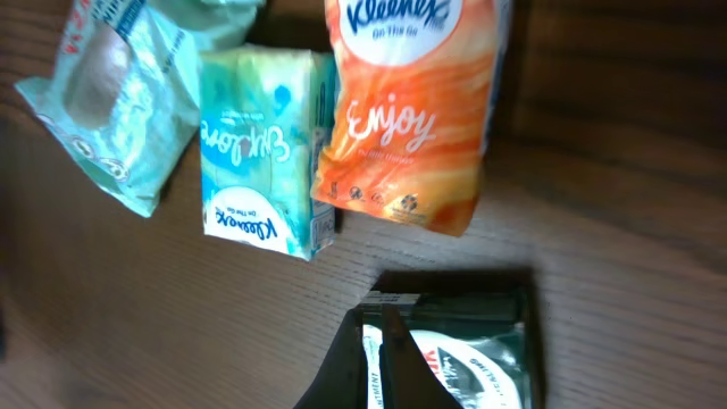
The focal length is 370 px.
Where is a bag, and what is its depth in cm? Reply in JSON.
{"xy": [417, 47], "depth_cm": 10.1}
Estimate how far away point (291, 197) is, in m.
0.130
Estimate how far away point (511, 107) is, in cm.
12.2
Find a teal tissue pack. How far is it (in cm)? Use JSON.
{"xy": [266, 85], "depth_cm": 12.6}
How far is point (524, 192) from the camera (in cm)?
12.5
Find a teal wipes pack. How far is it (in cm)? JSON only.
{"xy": [115, 106], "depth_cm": 15.2}
